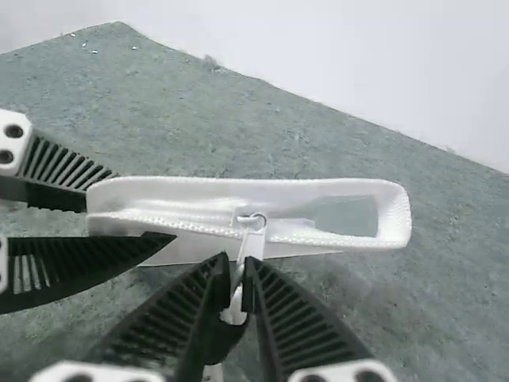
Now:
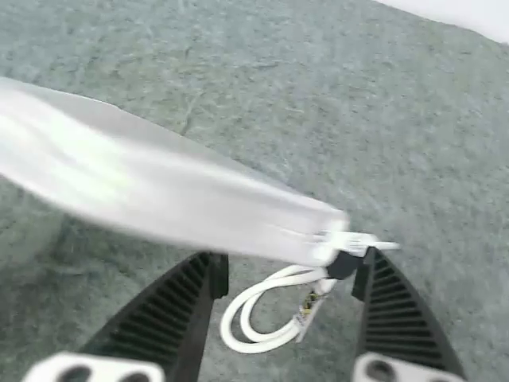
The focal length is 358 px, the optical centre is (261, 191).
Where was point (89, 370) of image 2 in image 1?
on the gripper
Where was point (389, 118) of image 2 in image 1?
[476, 240]
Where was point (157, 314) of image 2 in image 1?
on the gripper
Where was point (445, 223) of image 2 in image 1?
out of view
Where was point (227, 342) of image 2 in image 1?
out of view
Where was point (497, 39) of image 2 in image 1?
out of view
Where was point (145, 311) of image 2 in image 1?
on the gripper
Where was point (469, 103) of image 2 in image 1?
out of view
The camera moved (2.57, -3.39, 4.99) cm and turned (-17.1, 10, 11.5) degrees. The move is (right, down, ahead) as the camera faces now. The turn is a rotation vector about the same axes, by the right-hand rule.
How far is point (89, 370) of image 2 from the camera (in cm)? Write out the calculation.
Match in image 1: it moves with the camera, so can't triangulate
Estimated depth ~ 7.4 cm
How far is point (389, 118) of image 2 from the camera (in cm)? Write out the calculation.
Match in image 1: (476, 240)
Lens distortion: small
With the camera's turn undone = (476, 240) rotated by (17.1, -10, -11.5) degrees = (396, 98)
Disparity in y = 98 - 118 = -20 px
Pixels from centre = 98 - 191 = -93 px
Depth = (focal length * move down - pixels from centre * move ahead) / disparity = (358 * (-3.39) - (-93) * 4.99) / (-20) = (-1213.62 - (-464.07)) / (-20) = -749.55 / (-20) = 37.5 cm
